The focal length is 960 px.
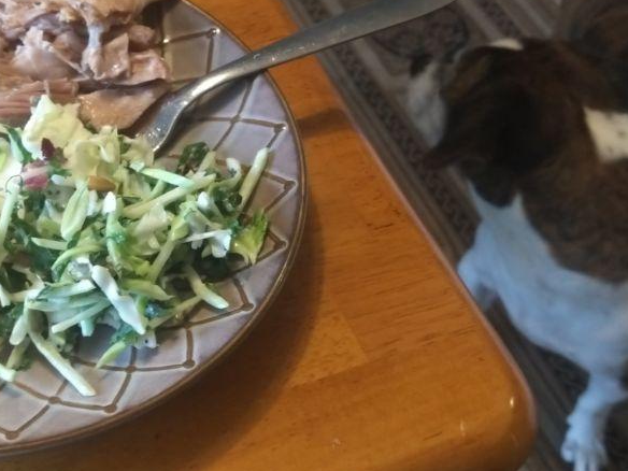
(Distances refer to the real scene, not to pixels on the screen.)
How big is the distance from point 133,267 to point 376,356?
0.49 feet

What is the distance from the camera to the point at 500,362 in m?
0.56

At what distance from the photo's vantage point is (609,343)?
1.22 m

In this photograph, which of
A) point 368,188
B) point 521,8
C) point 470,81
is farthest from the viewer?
point 521,8

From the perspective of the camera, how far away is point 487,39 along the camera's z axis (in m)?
1.92

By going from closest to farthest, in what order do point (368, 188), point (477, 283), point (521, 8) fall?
point (368, 188) < point (477, 283) < point (521, 8)

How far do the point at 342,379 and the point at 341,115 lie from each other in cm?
21

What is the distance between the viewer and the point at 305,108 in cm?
67

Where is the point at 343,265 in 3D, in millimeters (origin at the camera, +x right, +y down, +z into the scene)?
(18, 18, 591)

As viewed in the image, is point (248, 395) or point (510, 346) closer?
point (248, 395)

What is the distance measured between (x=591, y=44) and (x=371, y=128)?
44 centimetres

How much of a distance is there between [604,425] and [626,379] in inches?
5.5

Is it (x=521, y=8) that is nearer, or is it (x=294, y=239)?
(x=294, y=239)

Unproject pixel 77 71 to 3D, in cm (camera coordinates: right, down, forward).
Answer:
(-16, -11, 64)

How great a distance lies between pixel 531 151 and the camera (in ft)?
3.54

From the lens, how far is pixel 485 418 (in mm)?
531

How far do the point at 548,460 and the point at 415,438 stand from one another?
0.92m

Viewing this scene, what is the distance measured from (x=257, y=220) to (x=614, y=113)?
2.36ft

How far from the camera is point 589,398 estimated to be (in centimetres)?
133

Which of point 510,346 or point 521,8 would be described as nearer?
point 510,346

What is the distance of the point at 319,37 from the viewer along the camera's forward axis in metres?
0.63

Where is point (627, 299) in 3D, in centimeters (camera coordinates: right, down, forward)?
(37, 8, 117)

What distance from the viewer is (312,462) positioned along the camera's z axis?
50cm
